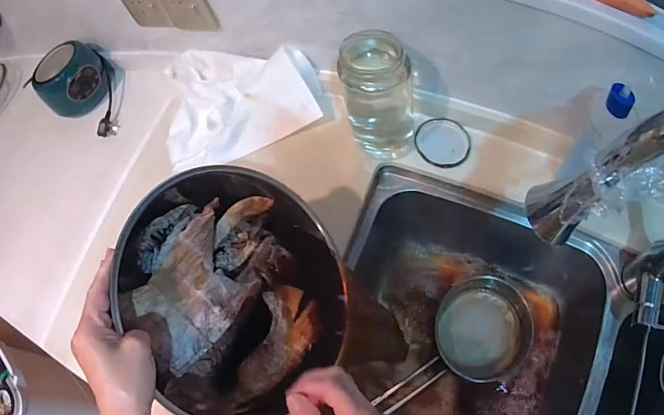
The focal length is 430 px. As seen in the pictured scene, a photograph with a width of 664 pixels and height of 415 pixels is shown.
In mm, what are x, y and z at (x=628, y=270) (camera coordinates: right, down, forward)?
(452, 70, 531)

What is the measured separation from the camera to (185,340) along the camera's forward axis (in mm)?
356

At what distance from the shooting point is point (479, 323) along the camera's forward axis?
726 millimetres

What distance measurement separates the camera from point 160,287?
0.360m

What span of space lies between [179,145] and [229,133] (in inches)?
3.79

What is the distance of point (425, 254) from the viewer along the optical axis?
0.783m

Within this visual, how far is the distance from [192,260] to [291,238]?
14.6 cm

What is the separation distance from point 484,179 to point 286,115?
12.24 inches

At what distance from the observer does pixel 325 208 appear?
0.604 m

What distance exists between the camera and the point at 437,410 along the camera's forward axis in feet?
2.175

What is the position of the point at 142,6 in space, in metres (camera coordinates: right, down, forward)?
(-0.304, -0.363, 0.643)

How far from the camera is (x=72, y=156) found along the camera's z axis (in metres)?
0.768

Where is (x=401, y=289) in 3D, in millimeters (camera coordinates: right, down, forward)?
(127, 143, 761)

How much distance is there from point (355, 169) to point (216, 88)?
27.8 cm

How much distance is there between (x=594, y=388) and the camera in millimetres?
489

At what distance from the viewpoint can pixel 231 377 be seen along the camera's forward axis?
427 millimetres
